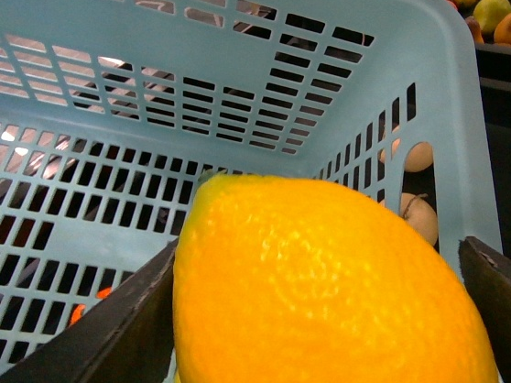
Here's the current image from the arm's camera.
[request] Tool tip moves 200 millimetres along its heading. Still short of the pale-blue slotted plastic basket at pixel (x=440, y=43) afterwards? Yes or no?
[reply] no
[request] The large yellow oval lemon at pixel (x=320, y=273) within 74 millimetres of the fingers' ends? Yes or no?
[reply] yes
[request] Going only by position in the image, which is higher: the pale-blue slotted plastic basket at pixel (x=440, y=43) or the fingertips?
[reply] the pale-blue slotted plastic basket at pixel (x=440, y=43)
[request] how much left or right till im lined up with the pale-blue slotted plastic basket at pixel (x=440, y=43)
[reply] right 0.07 metres
